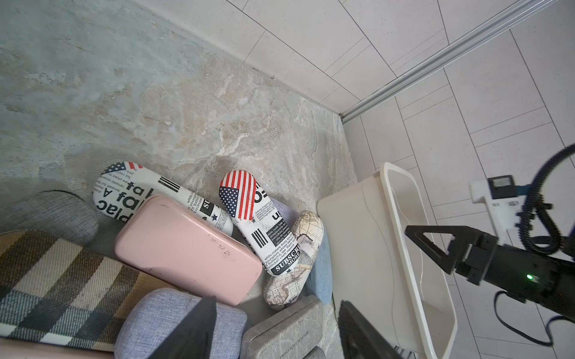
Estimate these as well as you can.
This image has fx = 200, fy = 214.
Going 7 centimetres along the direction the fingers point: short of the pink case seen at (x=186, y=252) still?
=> Yes.
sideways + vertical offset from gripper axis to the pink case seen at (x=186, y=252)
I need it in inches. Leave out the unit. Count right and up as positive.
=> [-4, -3]
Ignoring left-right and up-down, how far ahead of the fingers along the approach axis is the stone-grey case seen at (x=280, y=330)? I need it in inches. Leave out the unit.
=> 4
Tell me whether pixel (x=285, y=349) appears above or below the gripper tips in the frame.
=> Below.
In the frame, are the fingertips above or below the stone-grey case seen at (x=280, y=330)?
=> Above.
